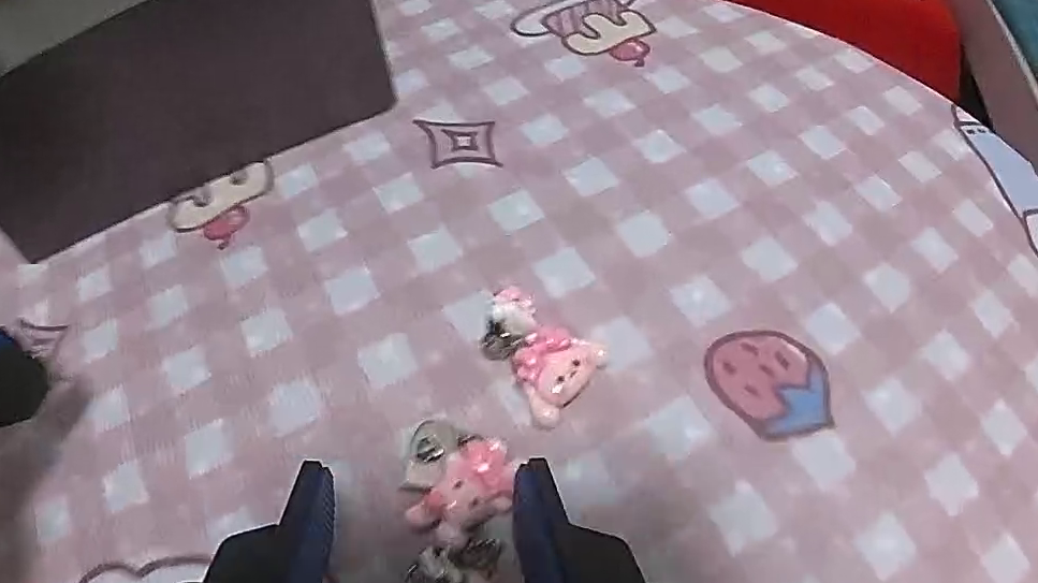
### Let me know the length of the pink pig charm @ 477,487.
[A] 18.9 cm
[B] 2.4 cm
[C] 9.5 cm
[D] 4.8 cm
[B]

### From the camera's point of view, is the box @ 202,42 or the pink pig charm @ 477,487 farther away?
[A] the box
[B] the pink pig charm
[A]

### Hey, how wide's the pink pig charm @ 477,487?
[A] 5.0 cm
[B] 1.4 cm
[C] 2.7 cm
[B]

